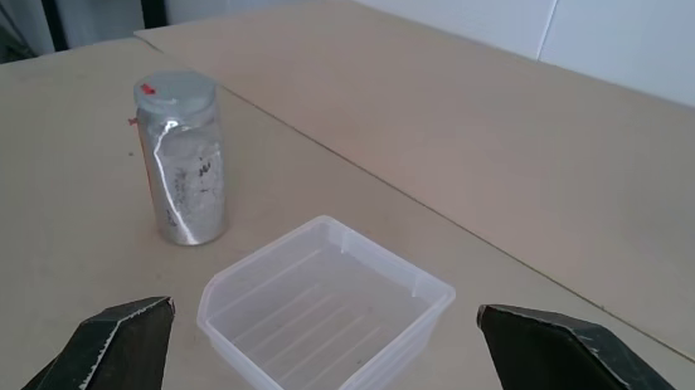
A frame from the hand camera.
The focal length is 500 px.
Compared with the spot now at the image centre, does the jar slip out of the picture later or earlier when the camera turns right?
earlier
Would the left arm have the shorter reach to the jar, if arms stood at the photo's left and right edges?
yes
To turn away from the lid, should the wrist camera pan left or right?
right
